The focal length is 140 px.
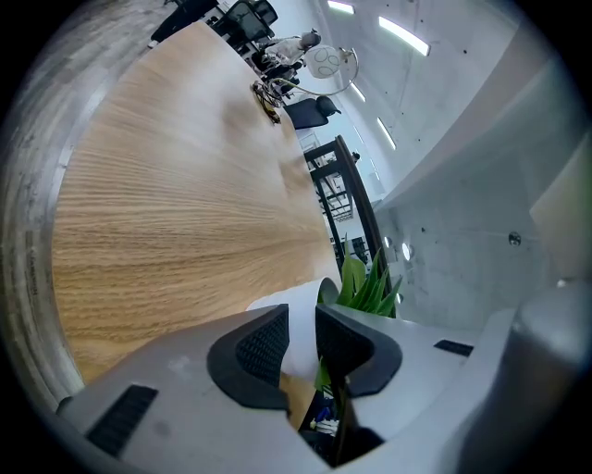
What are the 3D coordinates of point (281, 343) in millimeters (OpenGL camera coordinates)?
(-12, -79, -90)

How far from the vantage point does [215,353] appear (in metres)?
0.047

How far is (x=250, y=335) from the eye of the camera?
64 millimetres

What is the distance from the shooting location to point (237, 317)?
81mm

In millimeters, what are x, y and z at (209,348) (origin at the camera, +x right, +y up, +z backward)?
(-41, -51, -48)

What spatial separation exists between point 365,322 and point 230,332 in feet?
0.251

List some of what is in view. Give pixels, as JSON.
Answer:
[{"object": "white pot", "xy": [298, 300]}]

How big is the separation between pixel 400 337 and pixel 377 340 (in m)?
0.013

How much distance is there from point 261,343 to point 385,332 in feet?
0.230

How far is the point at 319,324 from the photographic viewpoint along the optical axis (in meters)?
0.098

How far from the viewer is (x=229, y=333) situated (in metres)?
0.062

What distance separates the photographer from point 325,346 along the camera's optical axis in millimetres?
89

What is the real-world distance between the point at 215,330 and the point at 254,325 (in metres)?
0.023

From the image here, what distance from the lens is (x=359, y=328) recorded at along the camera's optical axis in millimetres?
67

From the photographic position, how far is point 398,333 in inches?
2.20
